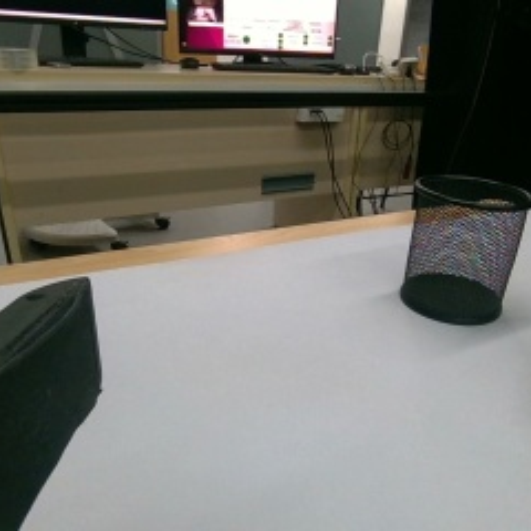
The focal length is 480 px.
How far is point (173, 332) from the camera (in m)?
0.35
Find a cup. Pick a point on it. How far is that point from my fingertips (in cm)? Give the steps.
Where the fingertips would meet: pixel (313, 297), depth: about 11.4 cm
Cup: pixel (472, 209), depth: about 33.7 cm
Forward = object depth - fingertip depth = 33.7 - 11.4 = 22.3 cm
Right of the fingertips: about 13.1 cm
Down from the fingertips: about -4.7 cm
Straight-line distance = sqrt(forward^2 + right^2 + down^2) = sqrt(22.3^2 + 13.1^2 + (-4.7)^2) = 26.3 cm
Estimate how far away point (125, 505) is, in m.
0.21
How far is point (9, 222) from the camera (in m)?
1.31
